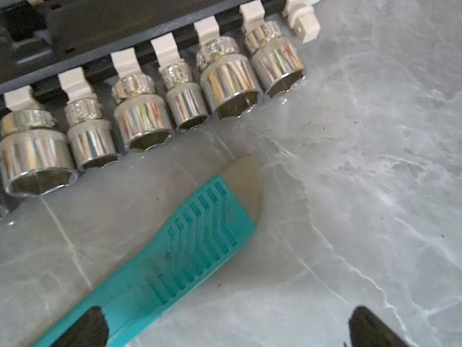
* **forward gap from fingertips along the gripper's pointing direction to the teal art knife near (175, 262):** 0.03m
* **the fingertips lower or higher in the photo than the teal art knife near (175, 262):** lower
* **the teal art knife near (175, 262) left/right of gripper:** left
